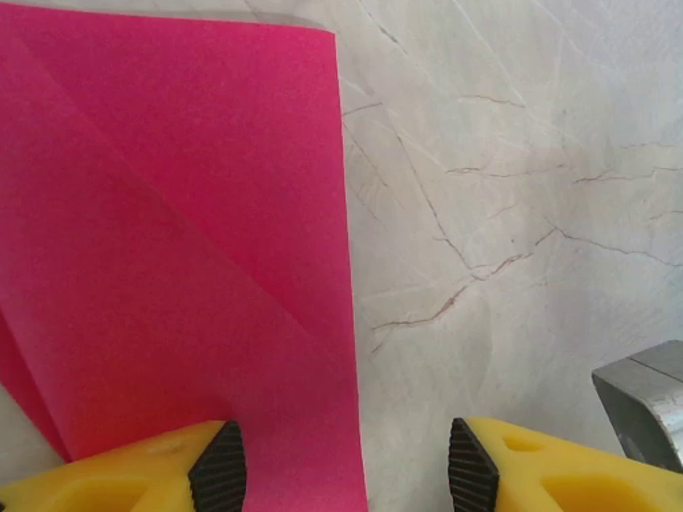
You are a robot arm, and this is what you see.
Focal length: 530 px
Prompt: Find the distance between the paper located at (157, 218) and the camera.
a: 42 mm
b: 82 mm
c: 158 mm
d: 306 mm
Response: b

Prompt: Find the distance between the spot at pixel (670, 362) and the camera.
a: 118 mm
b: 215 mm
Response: a

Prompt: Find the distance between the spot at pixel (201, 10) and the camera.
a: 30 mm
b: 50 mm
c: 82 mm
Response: c

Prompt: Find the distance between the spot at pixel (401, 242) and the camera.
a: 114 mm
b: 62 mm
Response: a

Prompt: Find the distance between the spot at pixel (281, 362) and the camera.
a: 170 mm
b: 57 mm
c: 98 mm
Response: c

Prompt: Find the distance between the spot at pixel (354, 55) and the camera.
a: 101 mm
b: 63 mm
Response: a

